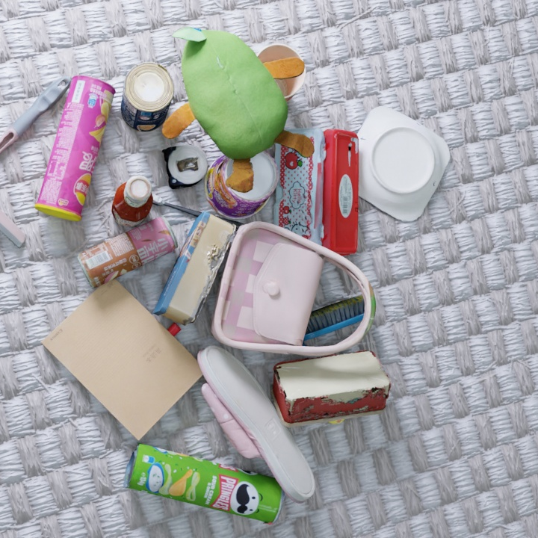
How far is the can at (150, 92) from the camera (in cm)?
103.7
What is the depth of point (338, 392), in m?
1.013
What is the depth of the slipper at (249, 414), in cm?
103.8
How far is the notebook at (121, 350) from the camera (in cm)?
104.7
